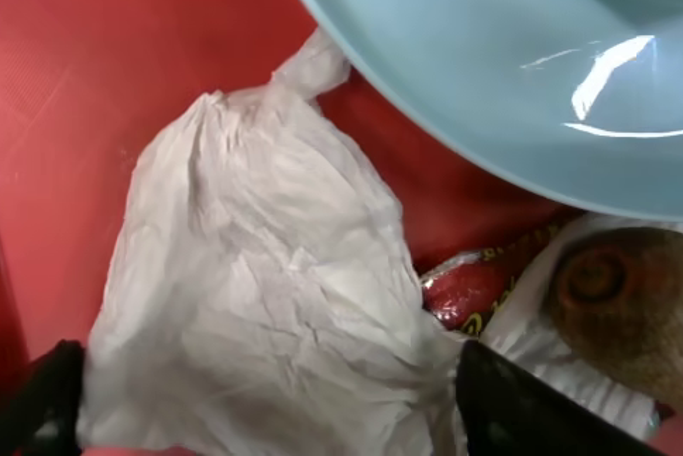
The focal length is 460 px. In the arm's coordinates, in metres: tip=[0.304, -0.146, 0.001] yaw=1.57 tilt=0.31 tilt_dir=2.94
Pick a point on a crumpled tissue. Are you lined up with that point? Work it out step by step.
Crumpled tissue: pixel (249, 302)
Spot straight below the gripper: (271, 365)
Error right in the image ≈ -0.005 m
Error up in the image ≈ 0.016 m
Image right, in the arm's axes = (cos(yaw), sin(yaw)) = (cos(1.57), sin(1.57)) = (0.001, 1.000)
Image up, in the arm's axes = (-sin(yaw), cos(yaw)) = (-1.000, 0.001)
Move = error right × image right + error up × image up = -0.005 × (0.001, 1.000) + 0.016 × (-1.000, 0.001) = (-0.016, -0.005) m
New position = tip + move = (0.304, -0.146) + (-0.016, -0.005) = (0.288, -0.151) m
Length of the move = √((-0.016)² + (-0.005)²) = 0.017 m
Lined up (within 0.02 m)? 0.017 < 0.02, so yes
